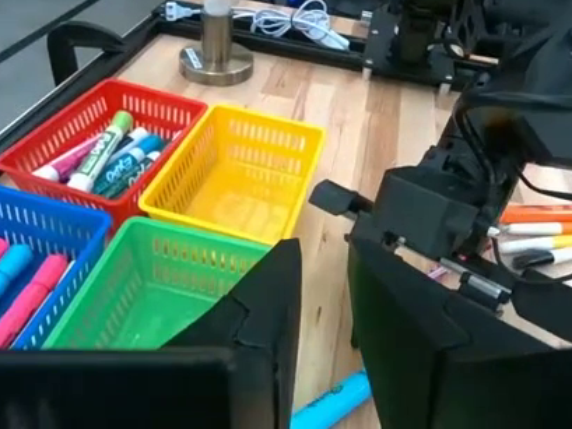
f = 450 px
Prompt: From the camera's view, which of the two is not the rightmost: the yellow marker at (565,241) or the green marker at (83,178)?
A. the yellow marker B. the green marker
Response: B

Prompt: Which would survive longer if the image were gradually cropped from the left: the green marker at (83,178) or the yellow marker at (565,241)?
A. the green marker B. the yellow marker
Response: B

